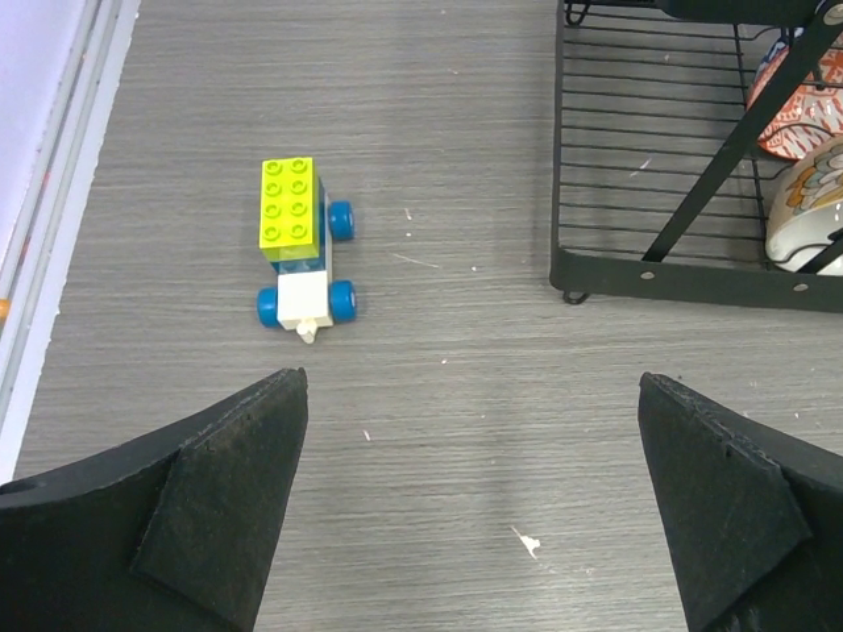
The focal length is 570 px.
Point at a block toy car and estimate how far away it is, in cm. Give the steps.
Pixel: (307, 302)
Opposite edges: (306, 157), (306, 342)
Apparent span = 342 - 157 = 185 px
Physical span ≈ 11.9 cm
Distance = focal length · physical span / apparent span = 570 · 11.9 / 185 = 36.7 cm
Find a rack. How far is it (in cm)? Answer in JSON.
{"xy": [664, 171], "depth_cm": 44.0}
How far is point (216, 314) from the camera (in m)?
0.395
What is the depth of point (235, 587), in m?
0.106
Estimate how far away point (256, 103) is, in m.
0.464
